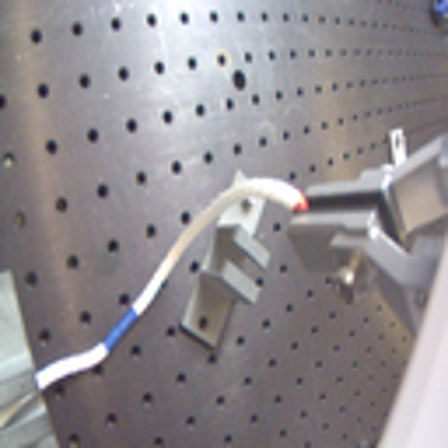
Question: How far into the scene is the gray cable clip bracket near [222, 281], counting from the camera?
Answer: About 0.219m

